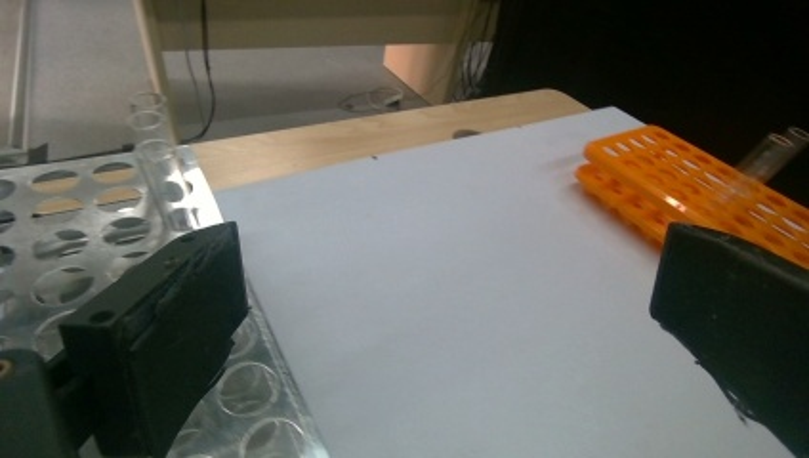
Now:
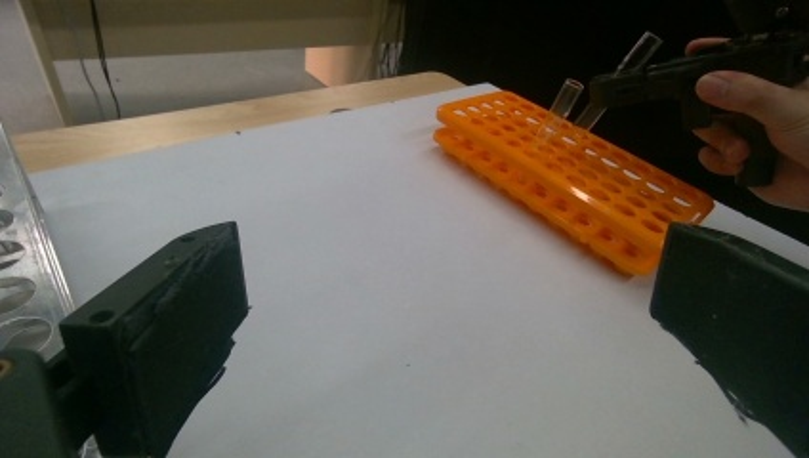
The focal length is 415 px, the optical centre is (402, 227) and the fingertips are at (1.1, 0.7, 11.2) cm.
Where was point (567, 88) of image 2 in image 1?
[771, 145]
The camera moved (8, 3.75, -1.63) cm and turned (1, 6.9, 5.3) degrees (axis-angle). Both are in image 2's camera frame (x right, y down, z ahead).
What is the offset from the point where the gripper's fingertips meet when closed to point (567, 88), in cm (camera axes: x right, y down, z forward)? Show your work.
In image 1: (771, 145)
Lens distortion: small
With the camera's turn undone = (771, 145) rotated by (-1, -6.9, -5.3) degrees = (681, 131)
Shift in x = 681 − 567 = 114 px
Pixels from centre = 681 − 402 = 279 px
Depth = (focal length × move right − pixels from centre × move ahead) / shift = (415 × 8 − 279 × (-1.63)) / 114 = (3320 − (-454.77)) / 114 = 3774.77 / 114 = 33.1 cm
Right of the camera = (x − centre x) × depth / focal length = (567 − 402) × 33.1 / 415 = 13.2 cm
Down from the camera = (y − centre y) × depth / focal length = (88 − 227) × 33.1 / 415 = -11.1 cm
From the fingertips = (right, down, depth) − fingertips = (13.2, -11.1, 33.1) − (1.1, 0.7, 11.2) = (12.1, -11.8, 21.9) cm
Between the fingers? no
